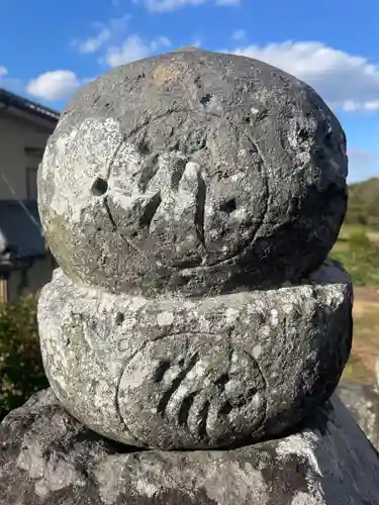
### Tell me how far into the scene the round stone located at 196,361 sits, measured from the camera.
Approximately 782mm.

